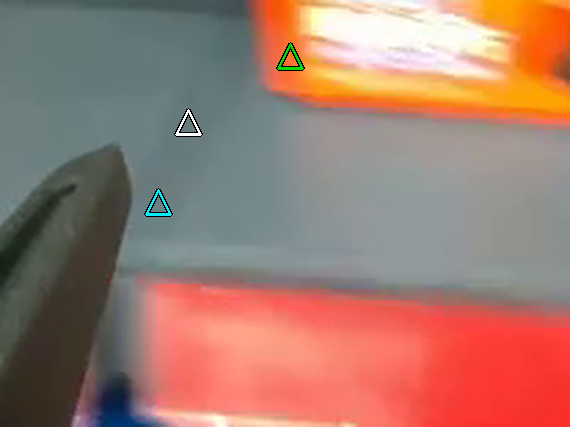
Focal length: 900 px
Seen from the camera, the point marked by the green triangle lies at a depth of 28.5 cm.
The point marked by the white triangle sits 29.0 cm from the camera.
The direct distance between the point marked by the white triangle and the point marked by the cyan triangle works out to 3.7 cm.
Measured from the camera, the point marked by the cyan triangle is 26.3 cm away.
